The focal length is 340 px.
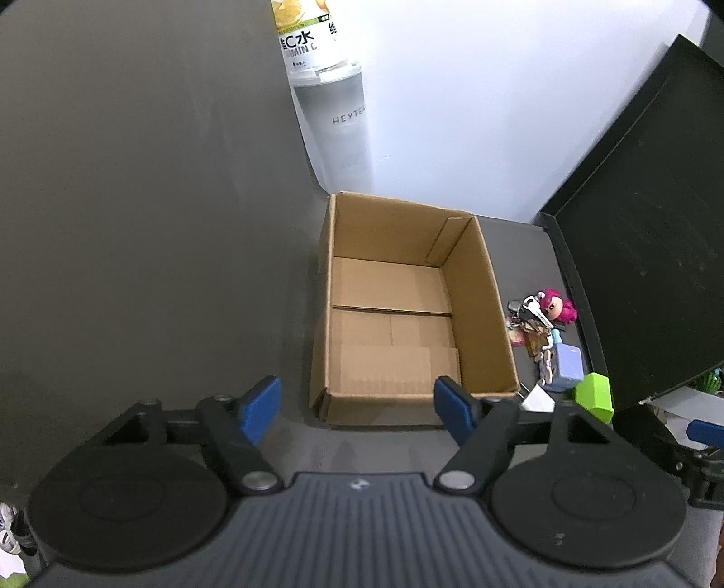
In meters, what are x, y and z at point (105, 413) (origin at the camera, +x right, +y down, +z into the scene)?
(-0.102, 0.045, 0.095)

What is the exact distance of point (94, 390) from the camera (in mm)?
91

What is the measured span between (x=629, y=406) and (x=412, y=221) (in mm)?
379

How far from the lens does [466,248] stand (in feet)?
1.18

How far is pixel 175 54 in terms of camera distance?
0.406ft

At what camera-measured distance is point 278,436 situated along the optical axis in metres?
0.27

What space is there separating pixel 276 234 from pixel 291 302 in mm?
72

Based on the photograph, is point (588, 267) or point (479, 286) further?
point (588, 267)

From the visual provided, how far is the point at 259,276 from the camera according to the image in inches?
10.39

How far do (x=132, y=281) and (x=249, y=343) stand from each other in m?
0.13

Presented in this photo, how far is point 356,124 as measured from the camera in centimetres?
36.7

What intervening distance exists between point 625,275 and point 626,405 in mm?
181

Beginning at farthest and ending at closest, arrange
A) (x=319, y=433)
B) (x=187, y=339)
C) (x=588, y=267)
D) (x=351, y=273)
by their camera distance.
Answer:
(x=588, y=267) → (x=351, y=273) → (x=319, y=433) → (x=187, y=339)

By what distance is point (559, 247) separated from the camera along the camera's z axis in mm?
482

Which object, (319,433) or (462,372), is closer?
(319,433)

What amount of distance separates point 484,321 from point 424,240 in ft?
0.40

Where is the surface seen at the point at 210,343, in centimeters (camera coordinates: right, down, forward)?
(-9.5, 2.8, 18.6)

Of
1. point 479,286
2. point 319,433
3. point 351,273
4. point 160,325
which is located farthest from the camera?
point 351,273

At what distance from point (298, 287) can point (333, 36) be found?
290 mm

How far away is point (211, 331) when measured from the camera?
187 millimetres

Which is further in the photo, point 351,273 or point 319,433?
point 351,273

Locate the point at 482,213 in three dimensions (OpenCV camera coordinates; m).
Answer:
(0.197, -0.144, 0.540)

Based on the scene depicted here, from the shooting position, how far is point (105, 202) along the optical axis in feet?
0.33
